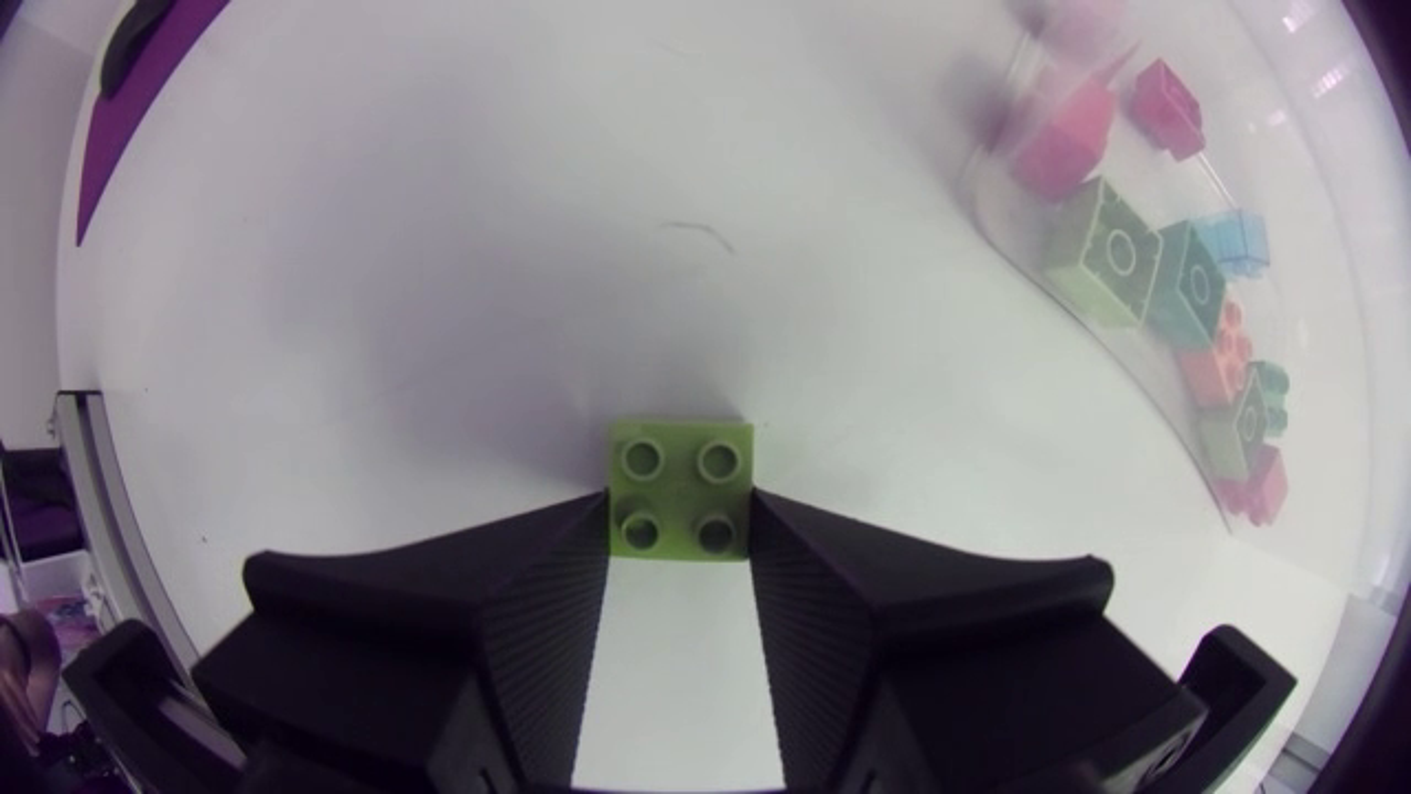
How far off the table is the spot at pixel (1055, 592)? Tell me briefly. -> Its height is 8.7 cm.
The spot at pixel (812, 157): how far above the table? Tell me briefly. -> It's 0.0 cm up.
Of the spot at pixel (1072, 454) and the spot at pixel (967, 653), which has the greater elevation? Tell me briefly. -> It's the spot at pixel (967, 653).
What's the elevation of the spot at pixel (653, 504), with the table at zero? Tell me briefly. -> It's 1.9 cm up.
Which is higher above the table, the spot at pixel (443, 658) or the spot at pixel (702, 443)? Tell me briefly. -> The spot at pixel (443, 658) is higher.
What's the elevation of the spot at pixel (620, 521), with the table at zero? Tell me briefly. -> It's 1.9 cm up.
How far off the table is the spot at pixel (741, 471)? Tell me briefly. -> It's 2.0 cm up.
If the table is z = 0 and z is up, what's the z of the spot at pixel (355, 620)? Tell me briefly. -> Its height is 8.9 cm.
